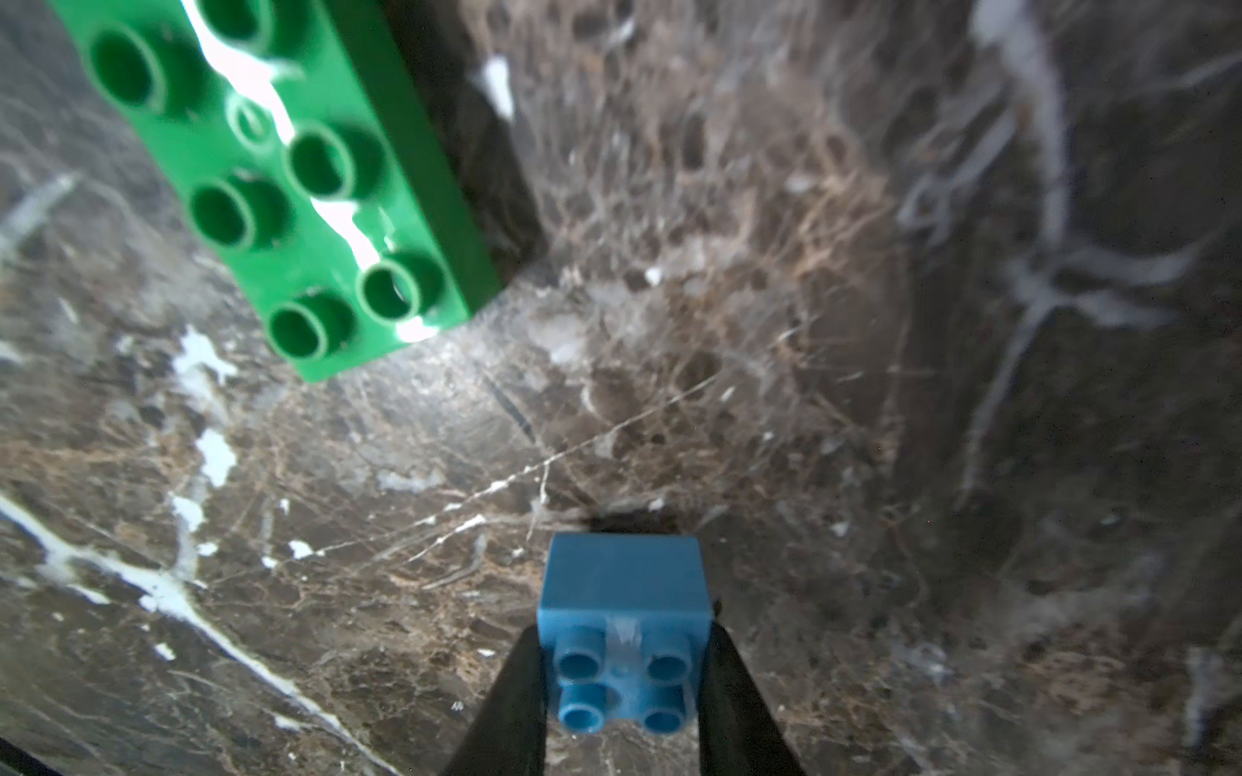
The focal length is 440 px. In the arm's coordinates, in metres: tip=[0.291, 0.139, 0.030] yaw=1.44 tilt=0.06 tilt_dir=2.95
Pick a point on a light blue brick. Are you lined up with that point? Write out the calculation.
Light blue brick: pixel (623, 602)
Where the gripper would land: (617, 647)
Error right in the picture ≈ 0.001 m
Error up in the picture ≈ 0.018 m
Picture right, in the arm's axes = (cos(yaw), sin(yaw)) = (cos(1.44), sin(1.44)) = (0.130, 0.991)
Picture up, in the arm's axes = (-sin(yaw), cos(yaw)) = (-0.991, 0.130)
Move = error right × picture right + error up × picture up = 0.001 × (0.130, 0.991) + 0.018 × (-0.991, 0.130) = (-0.018, 0.003) m
Target = tip + move = (0.291, 0.139) + (-0.018, 0.003) = (0.273, 0.142) m
Distance to move = √((-0.018)² + 0.003²) = 0.018 m
Lined up (within 0.02 m)? 0.018 < 0.02, so yes
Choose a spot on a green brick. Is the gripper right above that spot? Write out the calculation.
Green brick: pixel (265, 95)
Where the gripper would land: (617, 647)
Error right in the picture ≈ -0.047 m
Error up in the picture ≈ 0.095 m
Picture right, in the arm's axes = (cos(yaw), sin(yaw)) = (cos(1.44), sin(1.44)) = (0.130, 0.991)
Picture up, in the arm's axes = (-sin(yaw), cos(yaw)) = (-0.991, 0.130)
Move = error right × picture right + error up × picture up = -0.047 × (0.130, 0.991) + 0.095 × (-0.991, 0.130) = (-0.100, -0.034) m
Target = tip + move = (0.291, 0.139) + (-0.100, -0.034) = (0.191, 0.105) m
Distance to move = √((-0.100)² + (-0.034)²) = 0.106 m
Lined up (within 0.02 m)? 0.106 ≥ 0.02, so no
